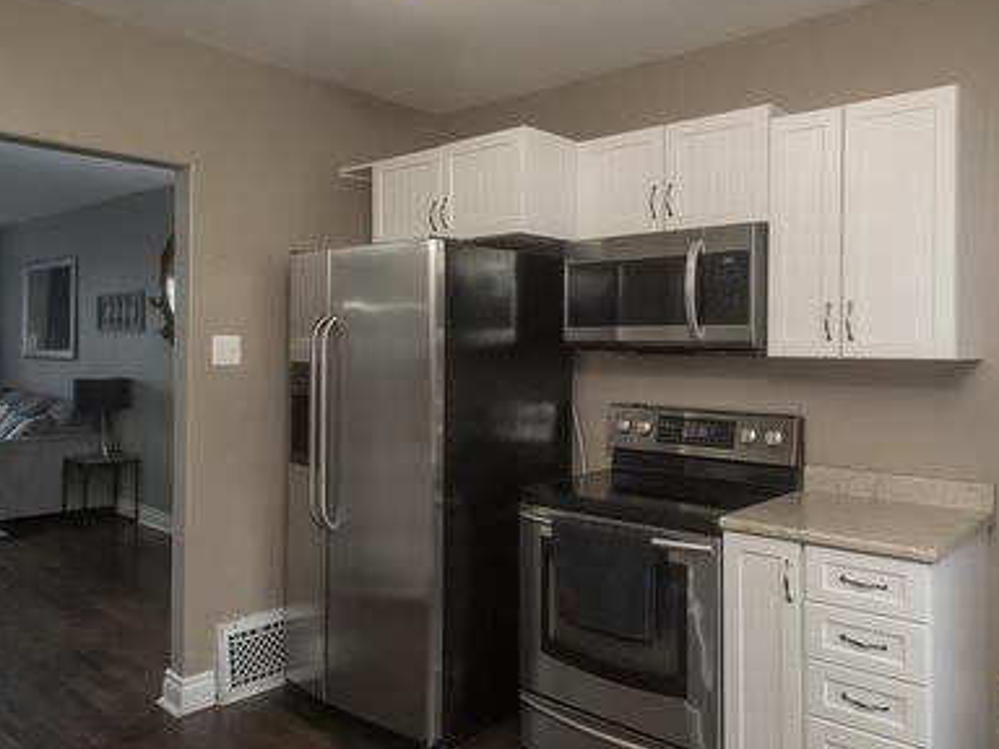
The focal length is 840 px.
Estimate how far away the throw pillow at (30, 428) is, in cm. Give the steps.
Endpoints: (6, 435), (56, 424)
Physical size ≈ 37.7 cm
Apparent size = √((56 - 6)² + (435 - 424)²) = 51 px
Distance from the camera = focal length × physical size / apparent size = 840 × 37.7 / 51 = 620.9 cm
